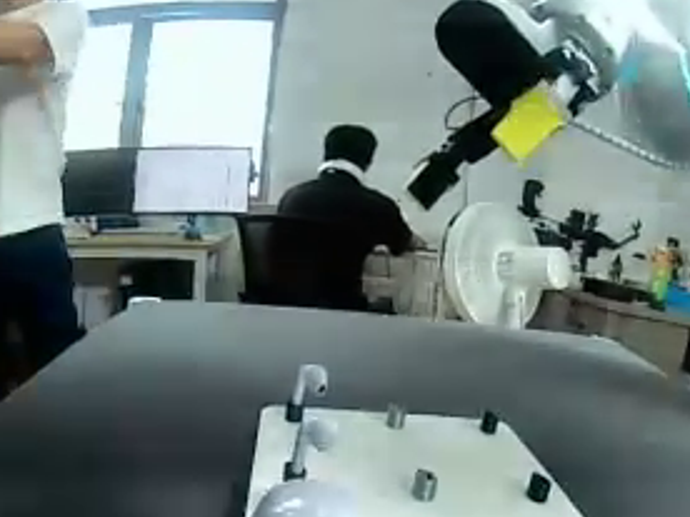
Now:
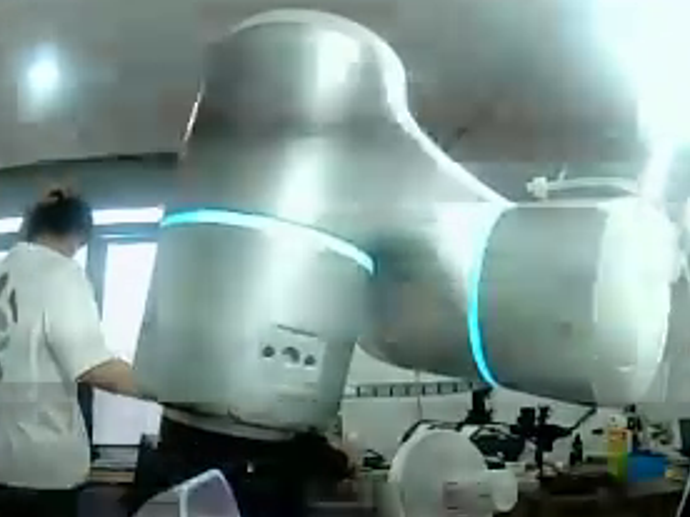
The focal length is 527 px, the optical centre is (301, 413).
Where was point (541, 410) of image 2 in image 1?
[590, 217]
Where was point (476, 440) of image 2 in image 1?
[527, 226]
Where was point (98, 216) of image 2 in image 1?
out of view
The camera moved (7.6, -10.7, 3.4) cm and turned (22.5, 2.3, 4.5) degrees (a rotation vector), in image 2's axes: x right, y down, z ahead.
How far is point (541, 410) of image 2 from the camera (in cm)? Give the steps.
In image 1: (590, 217)
Lens distortion: too large to triangulate
Depth ≈ 181.2 cm
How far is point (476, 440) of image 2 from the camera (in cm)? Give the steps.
In image 1: (527, 226)
Lens distortion: too large to triangulate
Depth ≈ 169.9 cm
